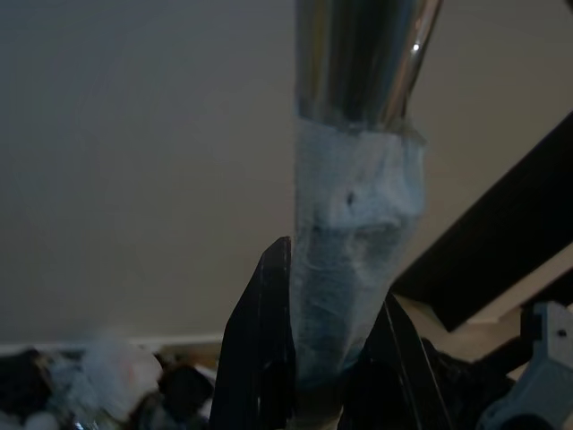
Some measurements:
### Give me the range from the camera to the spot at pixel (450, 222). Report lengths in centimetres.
83.1 centimetres.

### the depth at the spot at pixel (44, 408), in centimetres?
Depth: 70.0 centimetres.

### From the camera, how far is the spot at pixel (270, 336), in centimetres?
Depth: 6.5 centimetres.

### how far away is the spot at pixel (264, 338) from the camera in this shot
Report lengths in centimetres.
Around 6.5 centimetres.

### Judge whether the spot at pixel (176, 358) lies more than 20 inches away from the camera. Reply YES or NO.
YES

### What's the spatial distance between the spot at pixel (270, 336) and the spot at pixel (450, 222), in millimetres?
Best guess: 852 millimetres.

